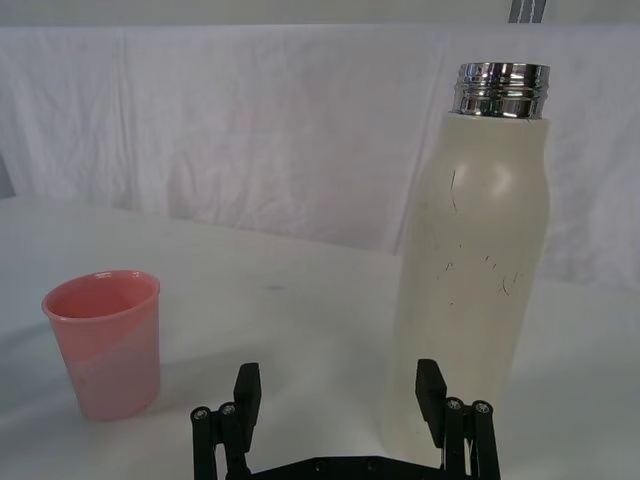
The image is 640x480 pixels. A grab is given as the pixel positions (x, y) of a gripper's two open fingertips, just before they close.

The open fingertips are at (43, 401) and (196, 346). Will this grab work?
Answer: No

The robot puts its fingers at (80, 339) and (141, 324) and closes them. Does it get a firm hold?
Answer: No

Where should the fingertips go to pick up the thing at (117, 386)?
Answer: [[31, 350], [180, 315]]

